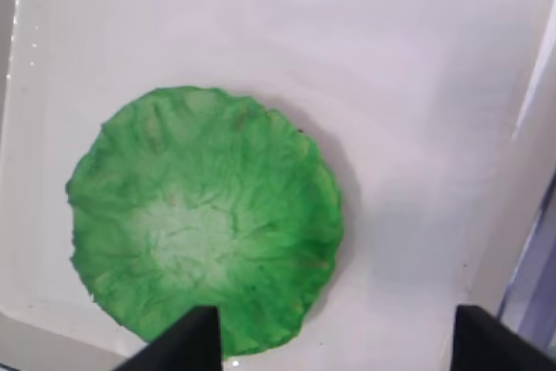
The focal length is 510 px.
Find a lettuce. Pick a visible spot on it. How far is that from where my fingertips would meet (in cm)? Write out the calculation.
Where the fingertips would meet: at (335, 339), depth ≈ 12.2 cm
Lettuce: at (205, 213), depth ≈ 22.2 cm
Ahead = object depth - fingertip depth = 22.2 - 12.2 = 10.0 cm
Right of the fingertips ≈ -5.7 cm
Down from the fingertips ≈ -3.4 cm
Straight-line distance = √(ahead² + right² + down²) = √(10.0² + (-5.7)² + (-3.4)²) = 12.0 cm
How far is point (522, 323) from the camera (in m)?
0.236
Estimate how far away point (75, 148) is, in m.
0.245
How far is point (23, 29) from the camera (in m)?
0.234
